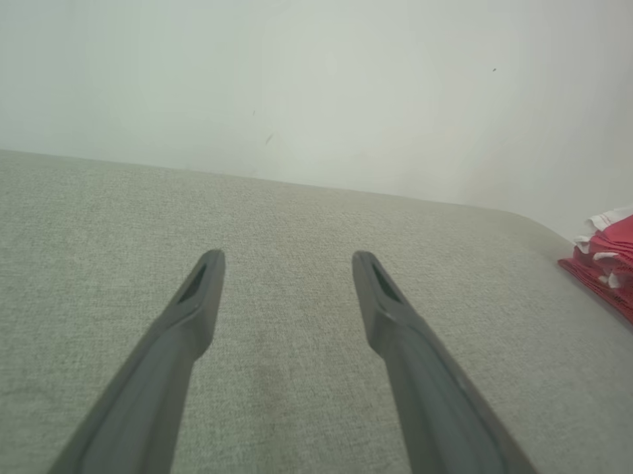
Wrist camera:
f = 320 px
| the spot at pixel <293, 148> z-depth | 54.6 cm |
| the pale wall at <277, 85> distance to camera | 48.1 cm |
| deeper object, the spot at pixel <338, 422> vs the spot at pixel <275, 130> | the spot at pixel <275, 130> |
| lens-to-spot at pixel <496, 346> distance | 23.0 cm |
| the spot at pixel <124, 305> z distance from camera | 14.9 cm |
